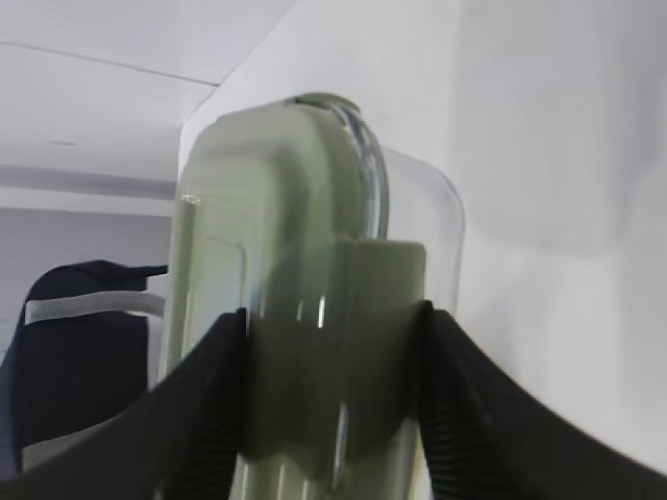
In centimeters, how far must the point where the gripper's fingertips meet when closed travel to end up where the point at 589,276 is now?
16.1

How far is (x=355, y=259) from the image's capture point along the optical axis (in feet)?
0.347

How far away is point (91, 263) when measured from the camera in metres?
0.467

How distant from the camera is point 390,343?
108 mm

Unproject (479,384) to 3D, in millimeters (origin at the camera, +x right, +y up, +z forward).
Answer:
(23, -25, 83)

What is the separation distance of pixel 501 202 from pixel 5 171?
1175 mm

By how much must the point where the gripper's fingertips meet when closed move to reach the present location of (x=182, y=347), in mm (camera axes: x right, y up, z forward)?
(-48, -12, 43)

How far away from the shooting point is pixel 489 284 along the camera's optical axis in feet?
0.925

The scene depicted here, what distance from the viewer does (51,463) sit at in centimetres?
6.2

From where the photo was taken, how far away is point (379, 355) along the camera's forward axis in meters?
0.107

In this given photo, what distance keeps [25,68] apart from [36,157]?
43.7cm

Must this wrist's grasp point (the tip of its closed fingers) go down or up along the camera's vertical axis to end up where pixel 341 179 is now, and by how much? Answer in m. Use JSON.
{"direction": "up", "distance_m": 0.037}

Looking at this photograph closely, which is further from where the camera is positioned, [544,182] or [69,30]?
[69,30]

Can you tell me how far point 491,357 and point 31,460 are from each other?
1.220 feet

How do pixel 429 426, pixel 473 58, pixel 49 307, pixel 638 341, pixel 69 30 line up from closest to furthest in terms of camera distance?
pixel 429 426 < pixel 638 341 < pixel 473 58 < pixel 49 307 < pixel 69 30

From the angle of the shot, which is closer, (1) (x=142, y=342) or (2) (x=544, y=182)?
(2) (x=544, y=182)

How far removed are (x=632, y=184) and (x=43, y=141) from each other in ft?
3.244

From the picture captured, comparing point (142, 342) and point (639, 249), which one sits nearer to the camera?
point (639, 249)

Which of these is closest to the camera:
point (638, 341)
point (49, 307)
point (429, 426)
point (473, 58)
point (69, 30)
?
point (429, 426)

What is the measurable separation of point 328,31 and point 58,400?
39.1 cm

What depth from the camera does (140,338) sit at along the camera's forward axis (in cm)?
46.8

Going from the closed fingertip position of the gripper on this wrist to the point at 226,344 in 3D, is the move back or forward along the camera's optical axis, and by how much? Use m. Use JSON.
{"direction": "back", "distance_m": 0.025}

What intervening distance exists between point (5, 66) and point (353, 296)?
2.369ft

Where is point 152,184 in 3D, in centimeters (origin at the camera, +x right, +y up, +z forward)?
(-44.9, 11.2, 125.7)

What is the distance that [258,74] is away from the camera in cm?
59.9

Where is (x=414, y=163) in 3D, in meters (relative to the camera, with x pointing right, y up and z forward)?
(0.052, 0.045, 0.338)

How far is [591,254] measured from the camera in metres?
0.233
